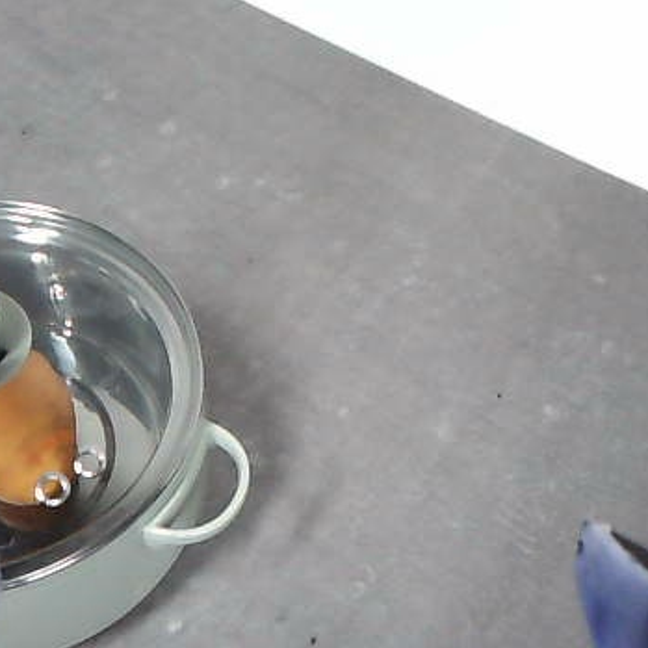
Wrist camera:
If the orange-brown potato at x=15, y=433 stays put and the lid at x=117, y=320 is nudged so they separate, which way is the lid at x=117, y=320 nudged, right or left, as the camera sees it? right
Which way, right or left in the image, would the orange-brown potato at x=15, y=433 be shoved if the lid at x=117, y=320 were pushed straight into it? left
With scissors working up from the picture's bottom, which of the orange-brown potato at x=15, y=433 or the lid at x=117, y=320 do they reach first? the orange-brown potato
